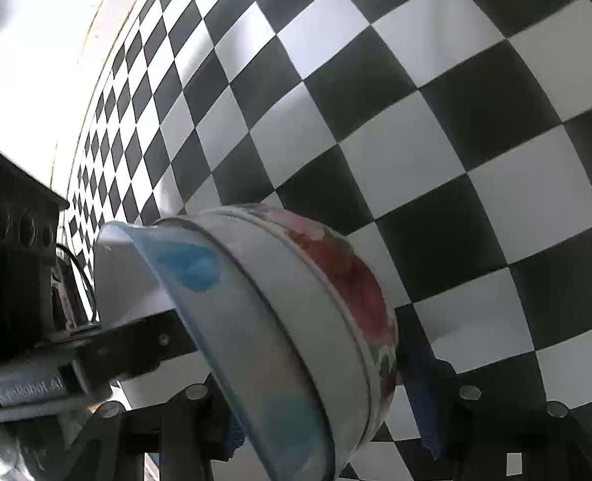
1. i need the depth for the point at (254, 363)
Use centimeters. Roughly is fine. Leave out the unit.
6
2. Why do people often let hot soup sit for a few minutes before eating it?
They let it cool so it doesn't burn their mouth.
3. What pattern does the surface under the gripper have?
Black and white checks
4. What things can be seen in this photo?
Stacked bowls, a checkered surface and a black gripper
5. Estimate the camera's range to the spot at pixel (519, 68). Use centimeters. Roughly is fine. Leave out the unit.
8
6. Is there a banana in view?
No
